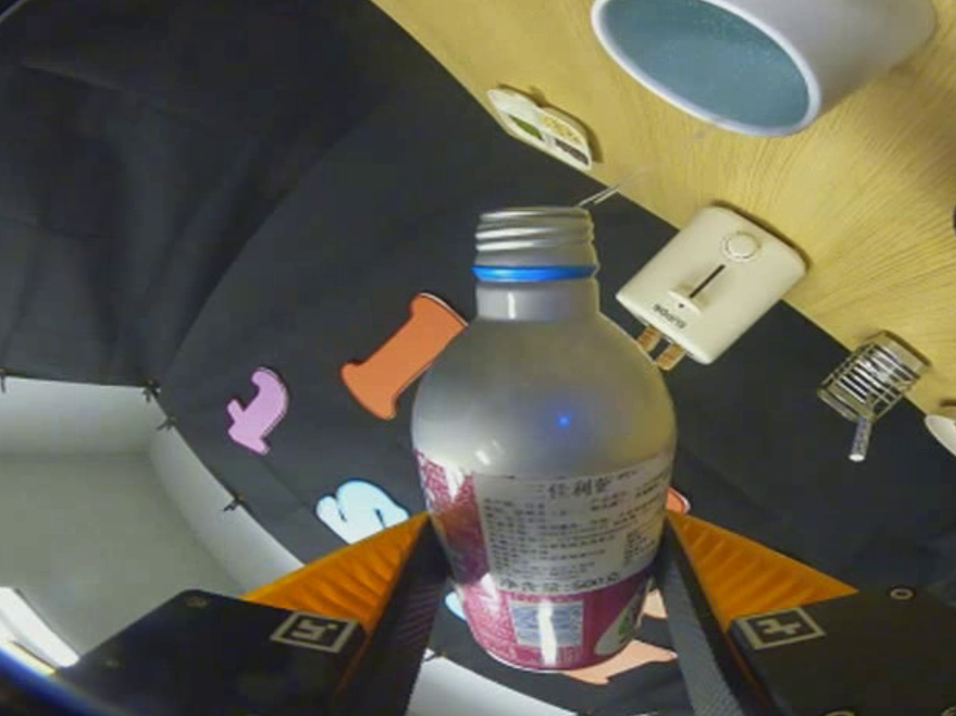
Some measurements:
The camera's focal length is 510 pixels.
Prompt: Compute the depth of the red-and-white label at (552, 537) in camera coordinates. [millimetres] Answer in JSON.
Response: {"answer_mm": 98}

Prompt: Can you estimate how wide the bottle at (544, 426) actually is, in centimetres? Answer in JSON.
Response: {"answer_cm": 5.6}

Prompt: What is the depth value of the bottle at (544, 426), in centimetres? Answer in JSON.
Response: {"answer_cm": 9.3}

